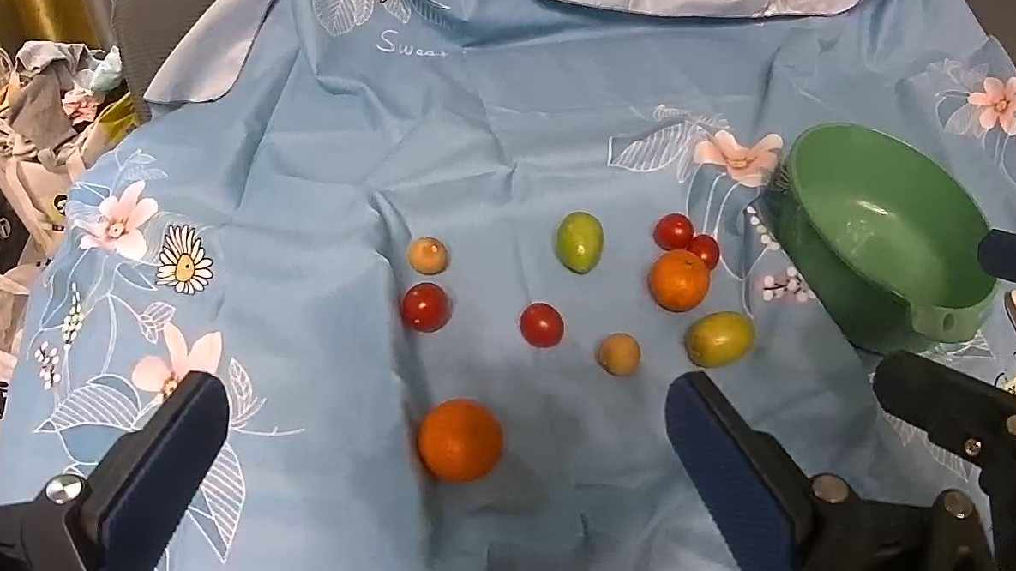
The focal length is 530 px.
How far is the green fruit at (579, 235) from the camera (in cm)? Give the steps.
True size ≈ 4.3 cm
Endpoints: (579, 212), (579, 273)
Size in pixels = 273 - 212 = 61 px
Depth = focal length × true size / size in pixels = 530 × 4.3 / 61 = 37.4 cm
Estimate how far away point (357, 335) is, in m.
0.33
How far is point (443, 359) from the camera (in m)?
0.33
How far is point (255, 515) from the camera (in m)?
0.25
